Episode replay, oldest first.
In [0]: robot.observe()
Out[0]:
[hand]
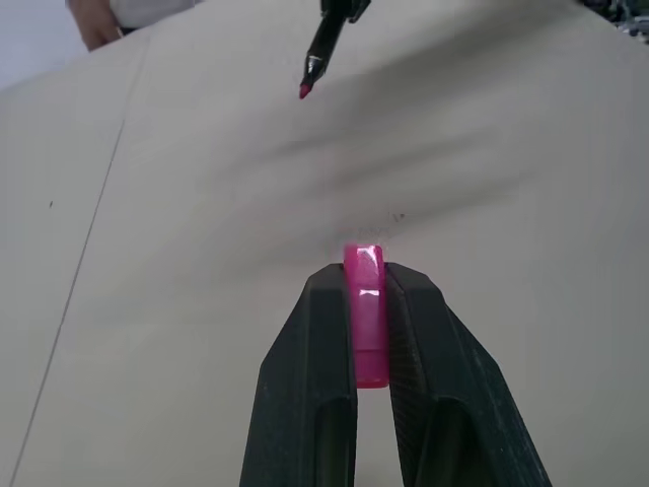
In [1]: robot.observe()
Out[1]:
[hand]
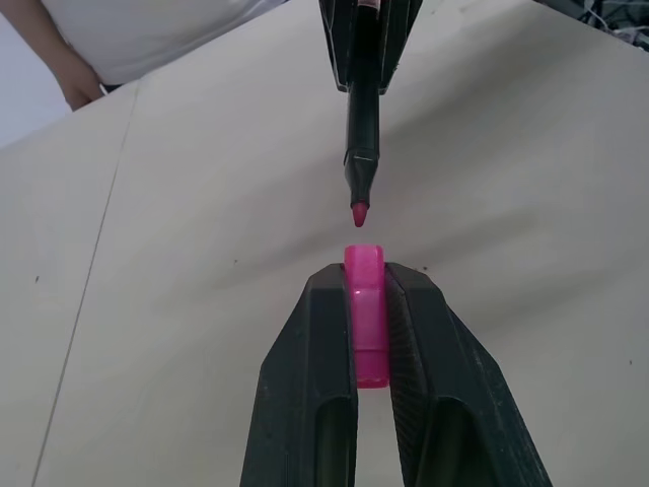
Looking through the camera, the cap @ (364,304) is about 8.8 centimeters away.
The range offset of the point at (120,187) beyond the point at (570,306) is 20.7 centimeters.
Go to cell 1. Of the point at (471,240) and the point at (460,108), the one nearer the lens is the point at (471,240).
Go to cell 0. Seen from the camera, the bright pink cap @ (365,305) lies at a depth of 8.7 centimeters.
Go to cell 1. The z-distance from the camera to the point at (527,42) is 28.2 centimeters.
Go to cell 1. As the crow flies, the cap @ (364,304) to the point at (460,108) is 21.1 centimeters.
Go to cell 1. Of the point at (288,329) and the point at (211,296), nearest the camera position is the point at (288,329).
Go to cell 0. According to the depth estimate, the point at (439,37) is 30.7 centimeters from the camera.
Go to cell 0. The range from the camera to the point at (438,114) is 25.0 centimeters.
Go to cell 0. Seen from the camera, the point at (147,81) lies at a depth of 44.2 centimeters.
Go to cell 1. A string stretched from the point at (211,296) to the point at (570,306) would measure 17.7 centimeters.
